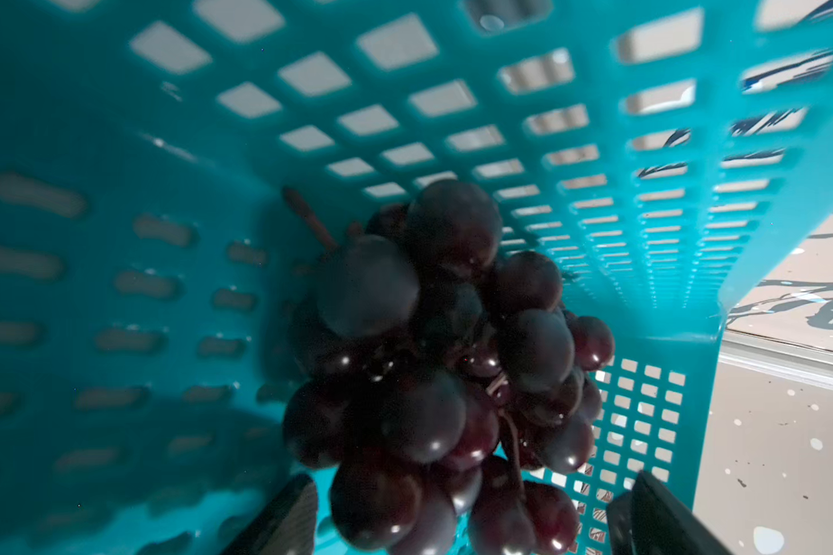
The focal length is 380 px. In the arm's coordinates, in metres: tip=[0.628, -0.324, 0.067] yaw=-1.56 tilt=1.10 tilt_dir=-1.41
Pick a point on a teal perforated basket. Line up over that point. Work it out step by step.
Teal perforated basket: pixel (158, 76)
Spot straight below the gripper: (470, 486)
Gap right in the picture ≈ -0.033 m
Gap up in the picture ≈ 0.085 m
Picture right, in the arm's axes = (cos(yaw), sin(yaw)) = (cos(-1.56), sin(-1.56)) = (0.011, -1.000)
Picture up, in the arm's axes = (-sin(yaw), cos(yaw)) = (1.000, 0.011)
Move = gap right · picture right + gap up · picture up = -0.033 · (0.011, -1.000) + 0.085 · (1.000, 0.011) = (0.085, 0.034) m
Target = tip + move = (0.628, -0.324) + (0.085, 0.034) = (0.713, -0.290) m
Length of the move = √(0.085² + 0.034²) = 0.092 m
Lined up to begin with (within 0.02 m)? 0.092 ≥ 0.02, so no
